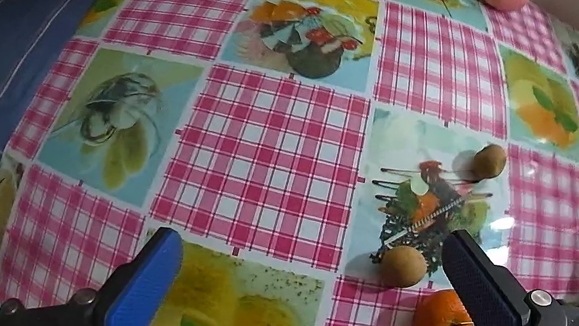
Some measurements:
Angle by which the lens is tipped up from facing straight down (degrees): 21
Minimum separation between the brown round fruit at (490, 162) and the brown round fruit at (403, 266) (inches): 3.3
